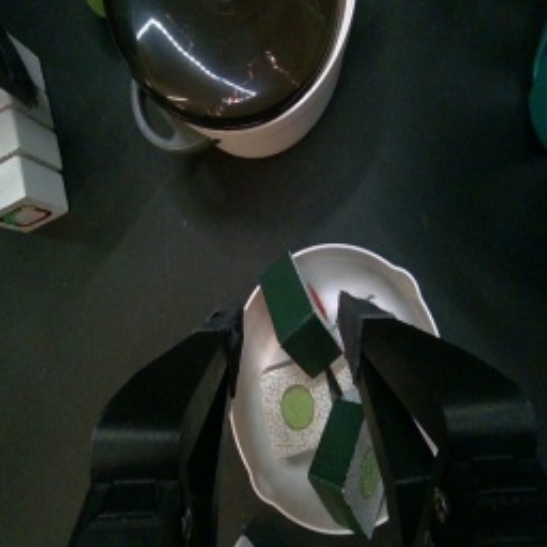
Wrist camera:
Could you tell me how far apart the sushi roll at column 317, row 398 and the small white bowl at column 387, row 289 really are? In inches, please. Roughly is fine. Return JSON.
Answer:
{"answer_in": 2}
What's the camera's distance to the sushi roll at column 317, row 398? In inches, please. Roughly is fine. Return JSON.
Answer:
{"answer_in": 7}
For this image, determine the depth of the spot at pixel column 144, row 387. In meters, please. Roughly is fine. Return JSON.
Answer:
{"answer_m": 0.08}
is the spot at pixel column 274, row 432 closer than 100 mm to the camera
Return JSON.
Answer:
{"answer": false}
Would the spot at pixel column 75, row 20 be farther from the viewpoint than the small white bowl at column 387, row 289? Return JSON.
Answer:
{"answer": true}
